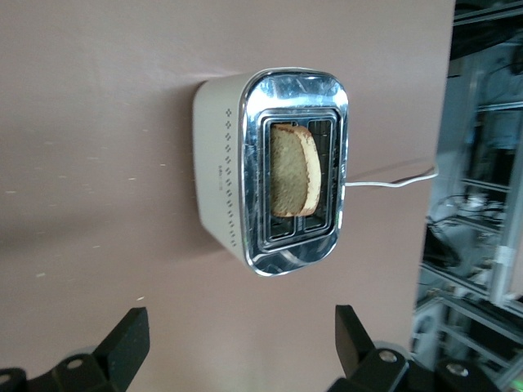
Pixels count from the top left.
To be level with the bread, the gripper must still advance 19.0 cm.
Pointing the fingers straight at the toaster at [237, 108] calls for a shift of 1.5 cm to the left and 13.2 cm up.
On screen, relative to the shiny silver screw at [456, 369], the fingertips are higher.
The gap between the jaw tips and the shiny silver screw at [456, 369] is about 9.8 cm.
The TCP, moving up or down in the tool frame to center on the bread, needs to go 7.7 cm up.
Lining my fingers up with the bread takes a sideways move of 4.7 cm to the right.
